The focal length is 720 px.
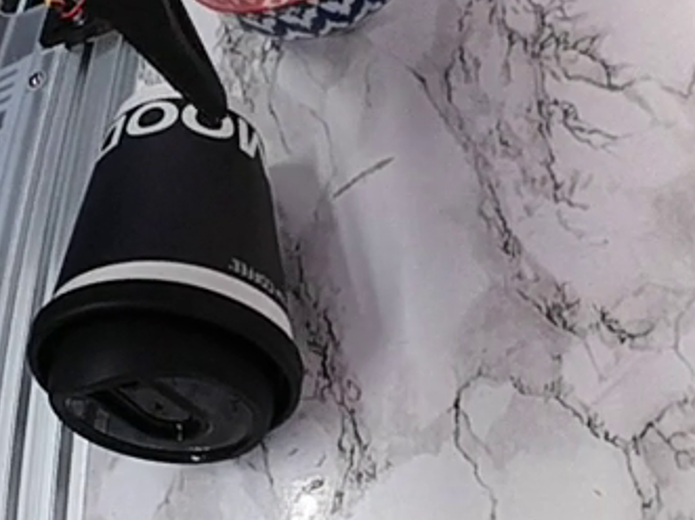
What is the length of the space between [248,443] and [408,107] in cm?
15.1

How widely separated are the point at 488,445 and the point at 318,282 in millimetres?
91

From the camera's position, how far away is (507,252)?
256 millimetres

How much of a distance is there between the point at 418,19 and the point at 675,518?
0.23 meters

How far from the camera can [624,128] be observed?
0.857 ft

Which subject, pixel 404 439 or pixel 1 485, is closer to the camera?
pixel 404 439

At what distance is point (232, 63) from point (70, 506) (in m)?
0.22

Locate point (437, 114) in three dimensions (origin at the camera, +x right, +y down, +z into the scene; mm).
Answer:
(37, -60, 292)

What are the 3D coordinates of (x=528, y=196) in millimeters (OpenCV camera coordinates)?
(67, -24, 263)

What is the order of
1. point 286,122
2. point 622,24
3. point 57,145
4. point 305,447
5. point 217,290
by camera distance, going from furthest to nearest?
point 57,145 → point 286,122 → point 622,24 → point 305,447 → point 217,290

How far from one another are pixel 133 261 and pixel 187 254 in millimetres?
16

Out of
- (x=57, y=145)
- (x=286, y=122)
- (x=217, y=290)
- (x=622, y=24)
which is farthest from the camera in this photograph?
(x=57, y=145)

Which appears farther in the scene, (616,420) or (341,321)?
(341,321)

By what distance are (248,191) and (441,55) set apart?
0.12 metres

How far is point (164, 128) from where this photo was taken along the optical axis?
0.24m

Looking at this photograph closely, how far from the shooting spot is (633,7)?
28.2 cm

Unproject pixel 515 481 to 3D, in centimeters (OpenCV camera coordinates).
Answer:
(5.5, 7.1, 22.2)

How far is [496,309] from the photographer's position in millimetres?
249

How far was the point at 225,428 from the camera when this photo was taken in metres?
0.23

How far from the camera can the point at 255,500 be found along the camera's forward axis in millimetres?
247

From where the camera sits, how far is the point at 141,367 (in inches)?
7.63

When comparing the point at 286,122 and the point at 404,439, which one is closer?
the point at 404,439

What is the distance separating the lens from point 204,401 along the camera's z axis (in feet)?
0.69
